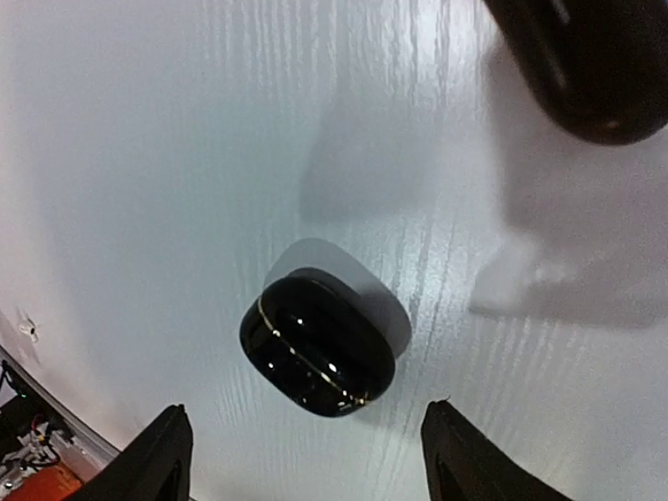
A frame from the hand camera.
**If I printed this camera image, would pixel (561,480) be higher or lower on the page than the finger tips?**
Lower.

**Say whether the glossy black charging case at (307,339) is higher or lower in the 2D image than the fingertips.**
Higher.

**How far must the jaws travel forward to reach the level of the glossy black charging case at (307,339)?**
29 millimetres.

